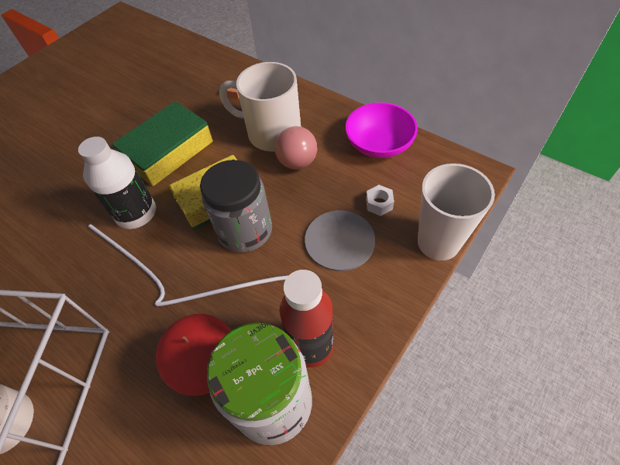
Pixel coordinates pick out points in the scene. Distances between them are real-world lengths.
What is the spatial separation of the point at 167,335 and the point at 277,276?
0.479ft

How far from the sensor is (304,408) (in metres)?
0.37

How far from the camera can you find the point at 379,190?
0.55 m

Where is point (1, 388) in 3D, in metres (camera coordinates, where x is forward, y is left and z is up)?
(0.404, 0.287, -0.146)

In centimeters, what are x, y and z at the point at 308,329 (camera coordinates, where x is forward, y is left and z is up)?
(36.1, 0.1, -8.1)

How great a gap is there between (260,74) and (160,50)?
280 mm

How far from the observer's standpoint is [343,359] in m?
0.45

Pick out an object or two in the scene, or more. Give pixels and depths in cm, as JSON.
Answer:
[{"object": "bowl", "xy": [381, 129], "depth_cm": 62.2}, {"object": "jar", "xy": [260, 383], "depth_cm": 32.0}, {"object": "nut", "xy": [382, 194], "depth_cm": 55.3}, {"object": "coaster", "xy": [339, 240], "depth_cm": 52.3}]

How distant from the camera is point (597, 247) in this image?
1500mm

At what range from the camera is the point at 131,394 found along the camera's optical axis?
1.443 ft

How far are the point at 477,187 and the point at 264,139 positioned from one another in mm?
290

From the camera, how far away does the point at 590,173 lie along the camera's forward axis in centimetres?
167.8

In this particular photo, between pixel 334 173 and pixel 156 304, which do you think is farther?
pixel 334 173

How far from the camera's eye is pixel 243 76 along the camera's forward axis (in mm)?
577

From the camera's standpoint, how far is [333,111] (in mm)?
654

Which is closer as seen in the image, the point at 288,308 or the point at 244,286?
the point at 288,308

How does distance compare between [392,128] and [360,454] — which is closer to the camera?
[392,128]

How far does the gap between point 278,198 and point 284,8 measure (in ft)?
2.46
